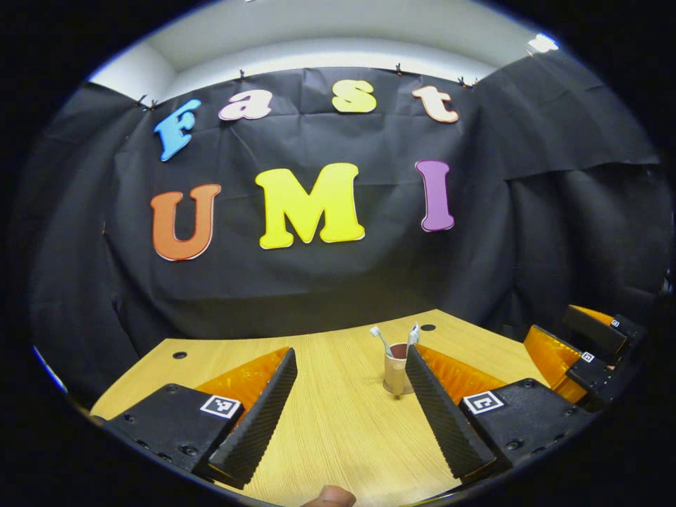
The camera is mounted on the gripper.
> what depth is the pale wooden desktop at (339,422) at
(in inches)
10.1 in
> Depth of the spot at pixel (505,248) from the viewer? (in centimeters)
60.6 cm
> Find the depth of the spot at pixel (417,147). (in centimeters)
53.4 cm
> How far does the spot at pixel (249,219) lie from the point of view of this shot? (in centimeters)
48.4 cm
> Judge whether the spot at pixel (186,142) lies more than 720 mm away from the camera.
No
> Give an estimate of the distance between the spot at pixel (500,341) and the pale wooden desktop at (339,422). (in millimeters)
422 mm
